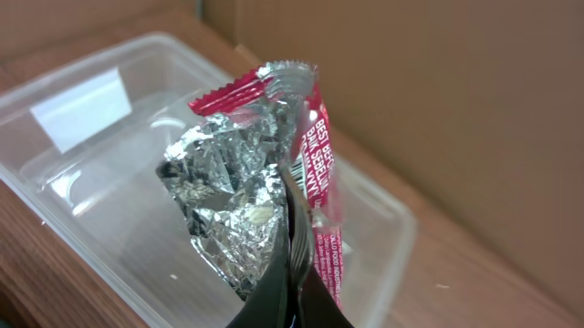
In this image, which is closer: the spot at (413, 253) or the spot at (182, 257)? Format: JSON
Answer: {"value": "spot at (182, 257)"}
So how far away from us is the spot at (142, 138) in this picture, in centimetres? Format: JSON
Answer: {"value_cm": 36.0}
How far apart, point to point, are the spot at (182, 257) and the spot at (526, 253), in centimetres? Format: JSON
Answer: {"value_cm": 40.2}
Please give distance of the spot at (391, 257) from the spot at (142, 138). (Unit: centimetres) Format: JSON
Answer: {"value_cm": 30.8}
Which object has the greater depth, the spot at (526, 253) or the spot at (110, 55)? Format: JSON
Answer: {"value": "spot at (526, 253)"}
